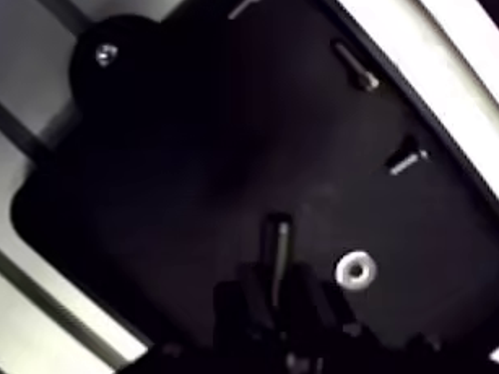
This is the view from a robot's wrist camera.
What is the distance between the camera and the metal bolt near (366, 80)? 8.7 inches.
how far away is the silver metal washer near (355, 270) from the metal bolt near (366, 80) 3.2 inches.
